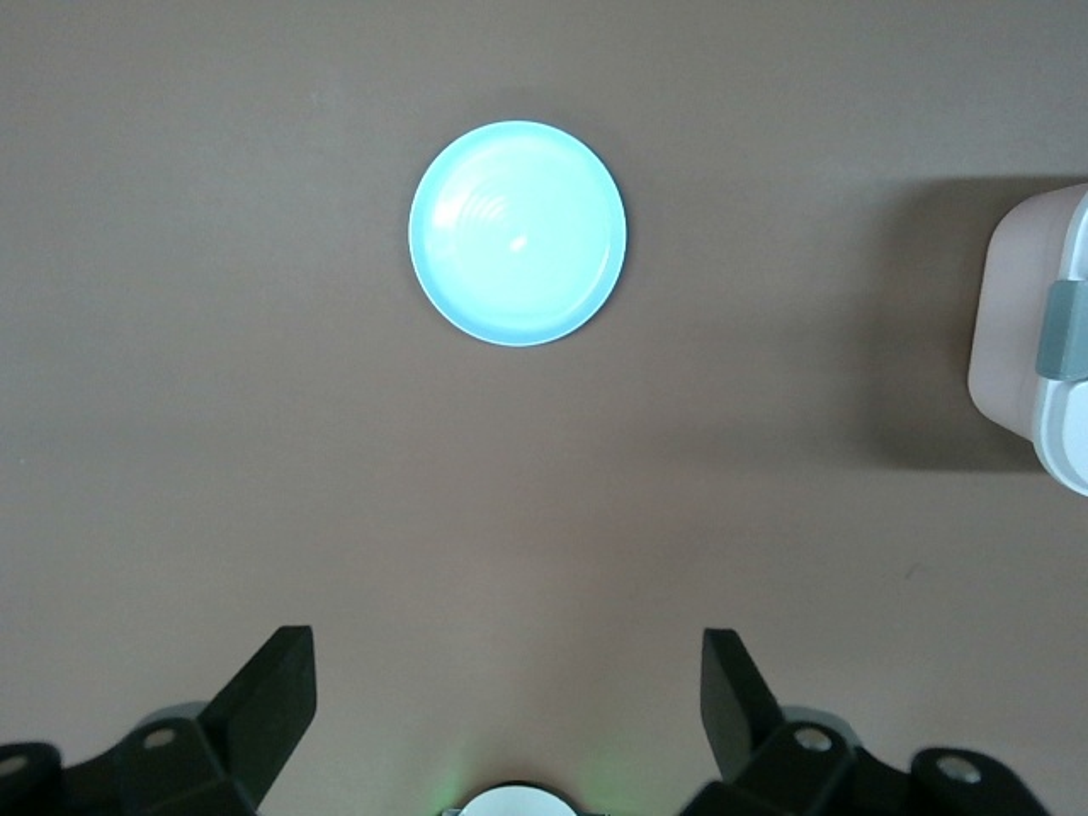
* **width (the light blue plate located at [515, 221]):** 183 millimeters
